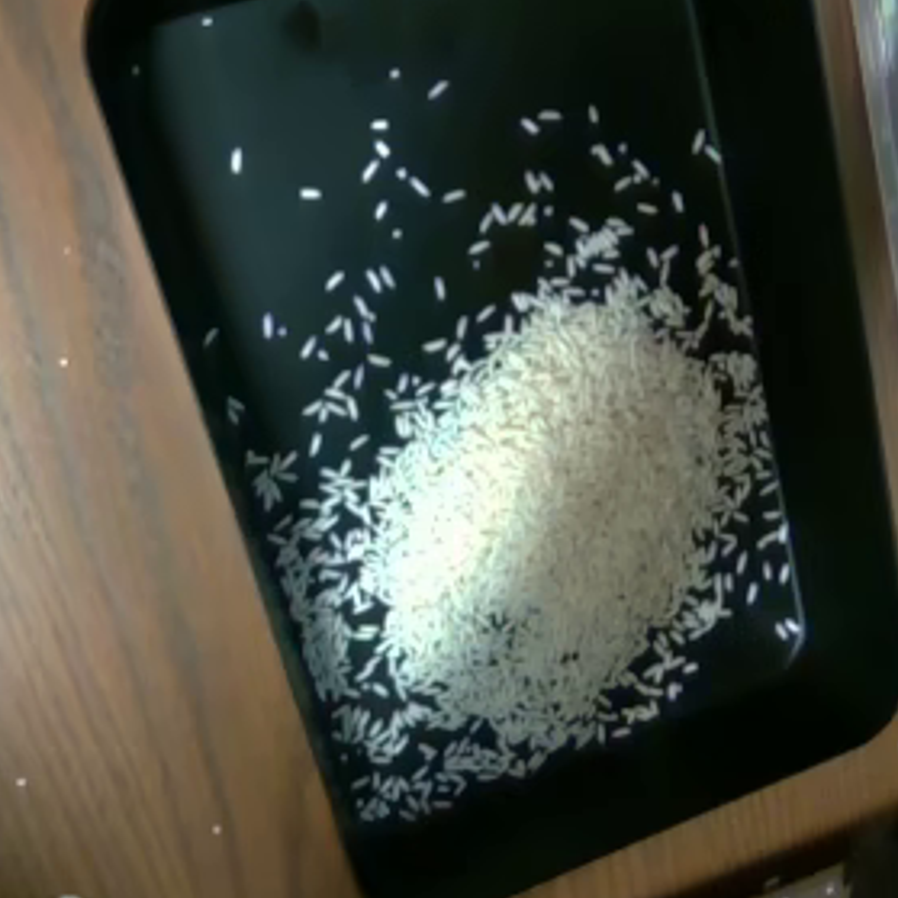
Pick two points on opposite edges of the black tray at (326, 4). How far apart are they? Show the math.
Actual span ≈ 18.9 cm
Edge pixels: (221, 454), (849, 250)
Apparent span = sqrt((849 - 221)^2 + (454 - 250)^2) = 660 px
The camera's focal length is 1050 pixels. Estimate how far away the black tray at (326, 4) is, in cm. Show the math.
Distance from the camera = focal length * actual span / apparent span = 1050 * 18.9 / 660 = 30.1 cm
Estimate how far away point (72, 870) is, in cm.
31.9
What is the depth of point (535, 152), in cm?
30.2
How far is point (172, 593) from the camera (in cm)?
30.8
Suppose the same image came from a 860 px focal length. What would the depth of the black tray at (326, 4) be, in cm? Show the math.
Distance from the camera = focal length * actual span / apparent span = 860 * 18.9 / 660 = 24.6 cm
